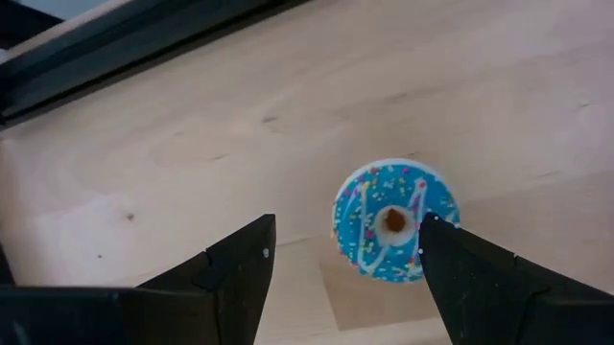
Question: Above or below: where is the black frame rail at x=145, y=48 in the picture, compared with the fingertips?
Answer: The black frame rail at x=145, y=48 appears above the fingertips in the picture.

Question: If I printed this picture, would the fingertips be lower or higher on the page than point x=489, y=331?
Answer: The fingertips are higher in the picture.

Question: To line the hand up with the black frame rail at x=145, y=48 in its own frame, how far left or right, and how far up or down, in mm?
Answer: To line the gripper up with the black frame rail at x=145, y=48 in its own frame, it should move 82 mm left and 62 mm up.

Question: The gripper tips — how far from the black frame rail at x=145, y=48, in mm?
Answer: The separation between the fingertips and the black frame rail at x=145, y=48 measures 114 mm.

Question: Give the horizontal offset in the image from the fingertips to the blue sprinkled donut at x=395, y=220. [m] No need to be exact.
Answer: Laterally, the blue sprinkled donut at x=395, y=220 lies away from the gripper tips by 0.02 m right.

